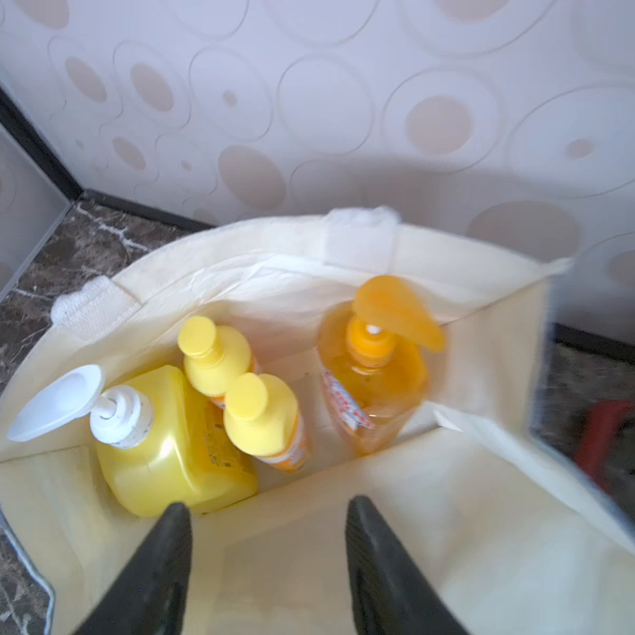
- side shift to align with the big yellow white-pump bottle @ x=168, y=446: Left 2.7 inches.
- sideways offset of the amber pump bottle @ x=372, y=373 from fingertips: Right 2.9 inches.
